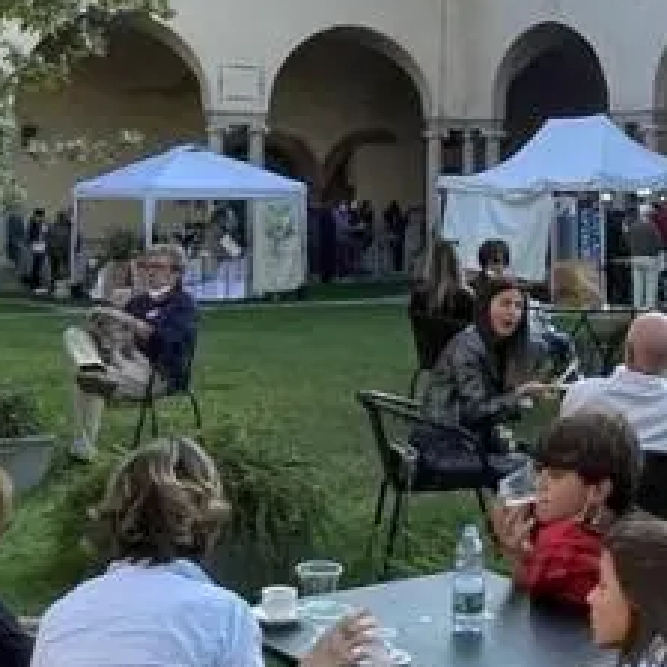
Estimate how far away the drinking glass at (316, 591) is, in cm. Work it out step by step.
Edge pixels: (318, 558), (319, 624)
True size ≈ 15.7 cm
Apparent size = sqrt((319 - 318)^2 + (624 - 558)^2) = 66 px
Focal length ≈ 1630 px
Depth = focal length * true size / apparent size = 1630 * 15.7 / 66 = 387.7 cm
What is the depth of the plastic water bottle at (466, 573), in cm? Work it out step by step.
Edge pixels: (468, 524), (468, 635)
True size ≈ 25.4 cm
Apparent size = 635 - 524 = 111 px
Depth = focal length * true size / apparent size = 1630 * 25.4 / 111 = 373.0 cm
